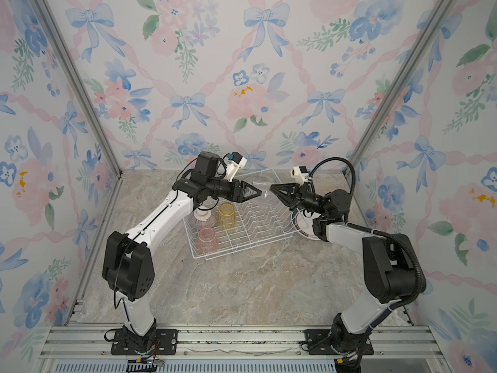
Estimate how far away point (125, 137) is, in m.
1.108
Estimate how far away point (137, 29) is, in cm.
78.3
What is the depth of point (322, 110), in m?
1.012
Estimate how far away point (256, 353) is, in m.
0.738
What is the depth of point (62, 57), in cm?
80.9
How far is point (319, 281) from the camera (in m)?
0.885
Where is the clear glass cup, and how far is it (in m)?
(288, 261), 0.925 m
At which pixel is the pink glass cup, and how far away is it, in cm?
(207, 242), 87.1 cm
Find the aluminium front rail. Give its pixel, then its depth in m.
(201, 352), 0.742 m
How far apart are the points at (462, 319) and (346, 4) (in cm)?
98.0
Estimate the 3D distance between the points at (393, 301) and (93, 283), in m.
0.910
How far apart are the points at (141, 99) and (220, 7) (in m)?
0.438
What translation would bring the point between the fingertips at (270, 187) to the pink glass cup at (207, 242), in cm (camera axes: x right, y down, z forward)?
-20.5, 19.8, 9.7
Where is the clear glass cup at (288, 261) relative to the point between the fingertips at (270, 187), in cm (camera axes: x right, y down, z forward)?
10.1, 27.9, 15.2
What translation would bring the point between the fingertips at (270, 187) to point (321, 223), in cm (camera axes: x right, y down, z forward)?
14.5, 11.3, -4.9
